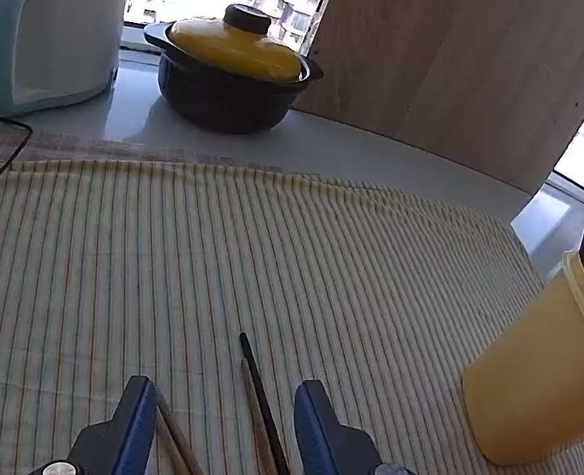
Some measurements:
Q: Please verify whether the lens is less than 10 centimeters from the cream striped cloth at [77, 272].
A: no
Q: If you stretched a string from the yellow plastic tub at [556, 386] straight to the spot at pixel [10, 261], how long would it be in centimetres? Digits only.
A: 35.7
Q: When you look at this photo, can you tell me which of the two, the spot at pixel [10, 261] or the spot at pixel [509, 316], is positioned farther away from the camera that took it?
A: spot at pixel [509, 316]
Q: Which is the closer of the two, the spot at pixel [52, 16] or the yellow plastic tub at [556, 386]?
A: yellow plastic tub at [556, 386]
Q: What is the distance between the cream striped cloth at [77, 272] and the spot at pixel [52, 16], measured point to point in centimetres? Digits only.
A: 22.0
